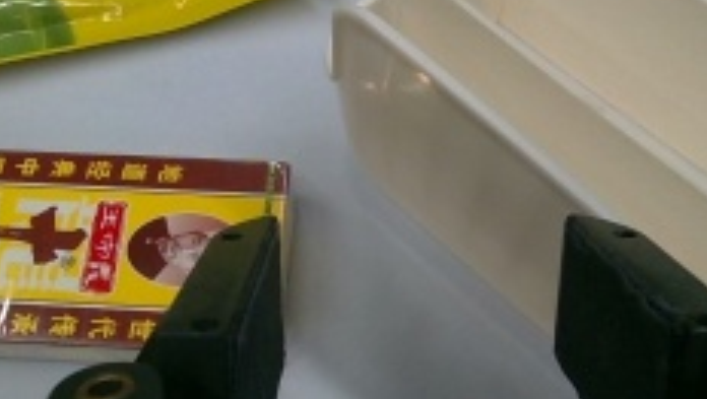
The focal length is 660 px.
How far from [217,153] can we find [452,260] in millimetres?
88

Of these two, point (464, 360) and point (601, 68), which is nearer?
point (464, 360)

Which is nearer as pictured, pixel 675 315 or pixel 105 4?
pixel 675 315

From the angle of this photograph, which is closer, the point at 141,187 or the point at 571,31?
the point at 141,187

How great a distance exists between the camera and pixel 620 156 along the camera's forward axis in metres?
0.169

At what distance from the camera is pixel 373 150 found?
0.193 meters

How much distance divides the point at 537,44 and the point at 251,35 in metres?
0.105

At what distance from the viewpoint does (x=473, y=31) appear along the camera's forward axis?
0.593 feet

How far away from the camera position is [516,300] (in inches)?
7.49

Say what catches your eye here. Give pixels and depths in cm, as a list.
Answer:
- white tray [699,111]: 20.5 cm
- small yellow box [28,254]: 18.8 cm

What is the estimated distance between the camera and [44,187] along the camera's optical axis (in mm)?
197

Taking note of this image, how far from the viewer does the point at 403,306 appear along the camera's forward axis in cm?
20.6

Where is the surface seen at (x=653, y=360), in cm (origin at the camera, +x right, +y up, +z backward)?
(3.4, -1.8, -7.3)

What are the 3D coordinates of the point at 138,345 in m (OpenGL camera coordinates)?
(-0.057, -0.039, -0.177)

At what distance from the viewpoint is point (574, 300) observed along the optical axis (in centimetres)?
9.4

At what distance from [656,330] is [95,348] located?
0.150m

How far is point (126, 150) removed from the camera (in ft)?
0.754
